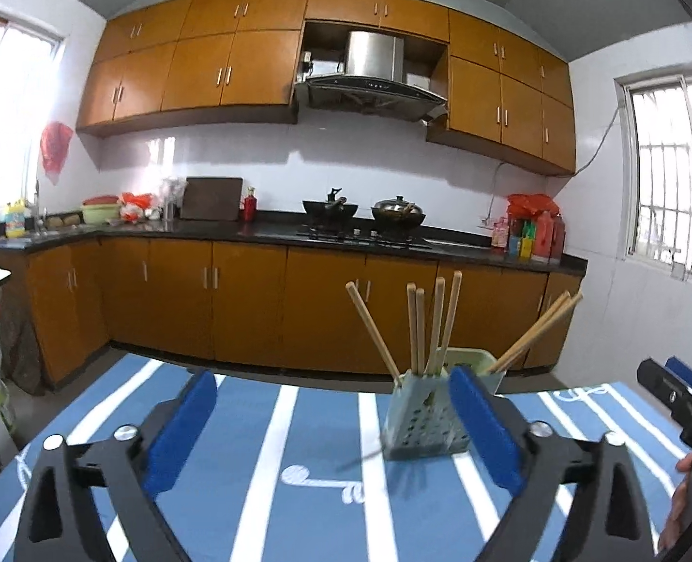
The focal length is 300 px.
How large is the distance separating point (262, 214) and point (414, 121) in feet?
4.013

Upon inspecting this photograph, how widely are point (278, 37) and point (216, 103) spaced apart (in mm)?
544

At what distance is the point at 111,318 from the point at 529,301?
255.1cm

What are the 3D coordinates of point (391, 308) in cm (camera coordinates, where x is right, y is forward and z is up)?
(23.1, 151.2, -14.1)

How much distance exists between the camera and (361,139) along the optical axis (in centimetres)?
182.4

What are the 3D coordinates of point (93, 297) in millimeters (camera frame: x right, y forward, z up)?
(-1430, 1248, -90)

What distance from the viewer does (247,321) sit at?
1.467 metres

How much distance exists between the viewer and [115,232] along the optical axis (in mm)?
1273

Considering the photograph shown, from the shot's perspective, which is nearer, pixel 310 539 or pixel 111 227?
pixel 310 539

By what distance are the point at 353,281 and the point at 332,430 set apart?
1.091 metres

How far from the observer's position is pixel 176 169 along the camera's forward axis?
1.748 metres

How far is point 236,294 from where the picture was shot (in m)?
1.424

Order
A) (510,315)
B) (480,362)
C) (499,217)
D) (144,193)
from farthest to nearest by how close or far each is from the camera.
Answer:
1. (499,217)
2. (144,193)
3. (510,315)
4. (480,362)

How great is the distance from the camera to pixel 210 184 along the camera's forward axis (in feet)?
5.755

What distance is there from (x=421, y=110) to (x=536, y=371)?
1959 mm

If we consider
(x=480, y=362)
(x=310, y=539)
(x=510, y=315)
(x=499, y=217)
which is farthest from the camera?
(x=499, y=217)

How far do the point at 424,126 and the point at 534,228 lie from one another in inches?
41.37

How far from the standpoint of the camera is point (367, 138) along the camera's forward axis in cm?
182.6

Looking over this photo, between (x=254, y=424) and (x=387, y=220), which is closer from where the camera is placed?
(x=254, y=424)

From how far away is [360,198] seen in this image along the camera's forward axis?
191.2 centimetres

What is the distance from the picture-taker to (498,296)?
1553 millimetres

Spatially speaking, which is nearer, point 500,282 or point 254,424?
point 254,424

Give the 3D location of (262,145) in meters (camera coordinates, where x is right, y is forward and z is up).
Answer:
(-0.543, 1.778, 0.896)
